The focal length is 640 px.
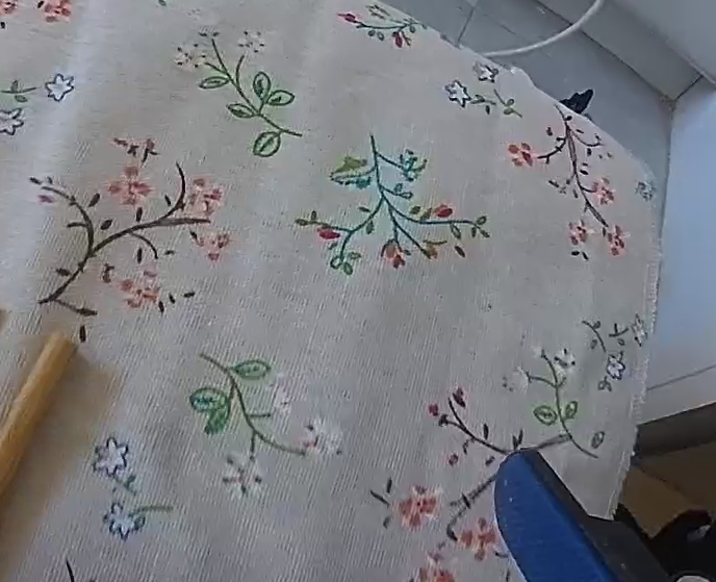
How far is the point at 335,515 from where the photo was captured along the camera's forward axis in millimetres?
151

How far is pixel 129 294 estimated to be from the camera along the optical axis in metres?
0.153

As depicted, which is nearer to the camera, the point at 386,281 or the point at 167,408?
the point at 167,408

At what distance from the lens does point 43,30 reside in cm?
16.7

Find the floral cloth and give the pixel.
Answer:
[295,278]

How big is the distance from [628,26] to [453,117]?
0.563 m

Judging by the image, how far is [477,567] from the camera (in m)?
0.158

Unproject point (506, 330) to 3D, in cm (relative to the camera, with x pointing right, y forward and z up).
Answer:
(4.4, 18.6, -1.1)

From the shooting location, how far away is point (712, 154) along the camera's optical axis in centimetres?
57.9

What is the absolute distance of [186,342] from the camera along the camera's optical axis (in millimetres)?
155

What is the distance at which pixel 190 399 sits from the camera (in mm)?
150

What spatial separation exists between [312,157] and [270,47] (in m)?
0.041

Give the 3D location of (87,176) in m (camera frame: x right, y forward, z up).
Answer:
(-0.071, 0.157, 0.031)

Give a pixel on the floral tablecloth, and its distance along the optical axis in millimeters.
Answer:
(243, 247), 168 millimeters

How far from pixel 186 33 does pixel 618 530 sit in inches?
6.88

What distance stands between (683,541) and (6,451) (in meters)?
0.391

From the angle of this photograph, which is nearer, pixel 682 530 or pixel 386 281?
pixel 386 281

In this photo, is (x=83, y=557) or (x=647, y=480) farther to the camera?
(x=647, y=480)

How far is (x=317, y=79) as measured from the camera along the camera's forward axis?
19.3 cm
